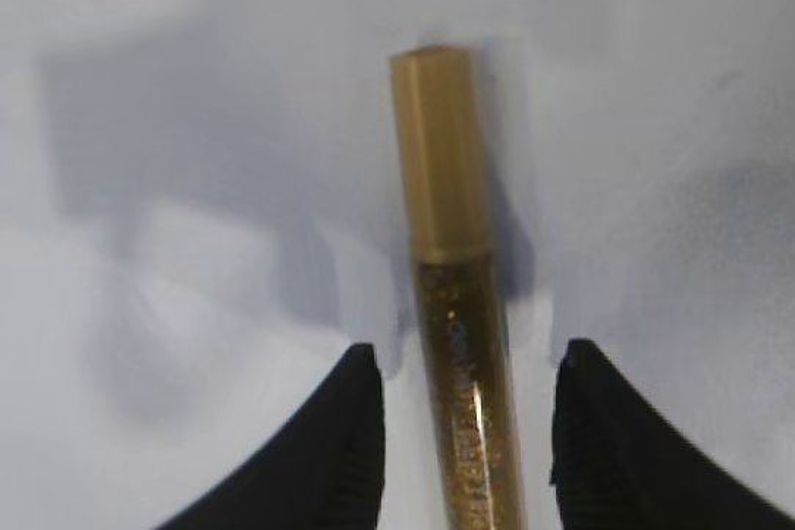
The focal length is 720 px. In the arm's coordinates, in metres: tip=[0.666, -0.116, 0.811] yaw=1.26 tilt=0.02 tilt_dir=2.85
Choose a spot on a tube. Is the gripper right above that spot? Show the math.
Tube: pixel (439, 166)
Spot straight below the gripper: (465, 362)
Offset right in the picture ≈ -0.004 m
Offset up in the picture ≈ 0.033 m
Picture right, in the arm's axes = (cos(yaw), sin(yaw)) = (cos(1.26), sin(1.26)) = (0.306, 0.952)
Picture up, in the arm's axes = (-sin(yaw), cos(yaw)) = (-0.952, 0.306)
Move = offset right × picture right + offset up × picture up = -0.004 × (0.306, 0.952) + 0.033 × (-0.952, 0.306) = (-0.033, 0.006) m
New position = tip + move = (0.666, -0.116) + (-0.033, 0.006) = (0.633, -0.110) m
Distance to move = √((-0.033)² + 0.006²) = 0.034 m
Lined up (within 0.02 m)? 0.034 ≥ 0.02, so no
